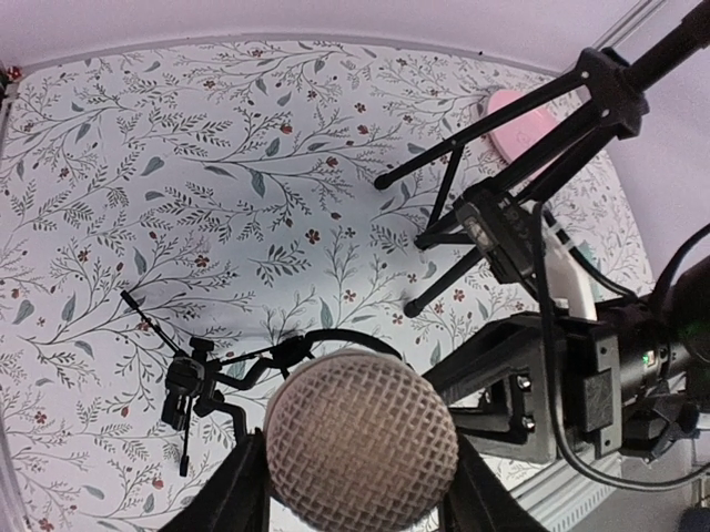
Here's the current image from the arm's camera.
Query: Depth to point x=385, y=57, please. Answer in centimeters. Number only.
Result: 56.0
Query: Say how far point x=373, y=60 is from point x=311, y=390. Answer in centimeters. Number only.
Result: 59.0
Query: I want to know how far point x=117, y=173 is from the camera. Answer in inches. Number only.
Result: 14.8
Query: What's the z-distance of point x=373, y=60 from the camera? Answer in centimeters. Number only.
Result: 54.8
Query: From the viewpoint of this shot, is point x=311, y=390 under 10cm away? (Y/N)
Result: Y
